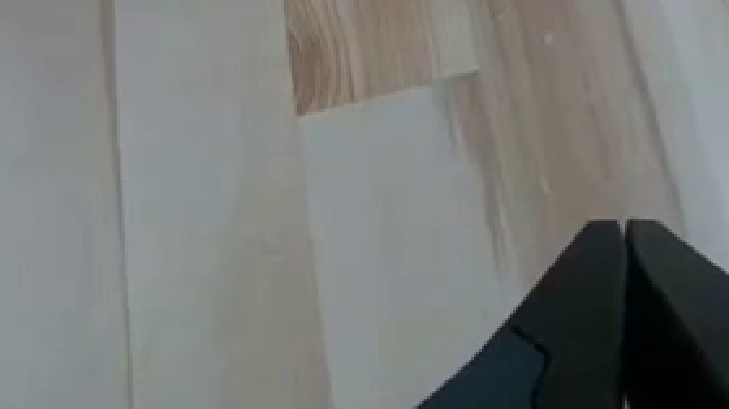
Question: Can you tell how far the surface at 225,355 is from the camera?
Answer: 188 mm

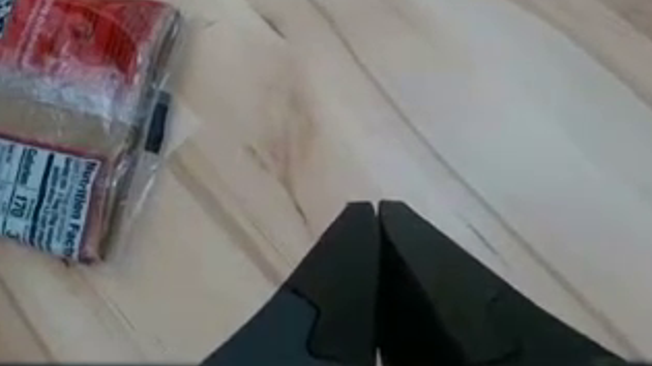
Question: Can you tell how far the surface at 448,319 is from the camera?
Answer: 69 mm

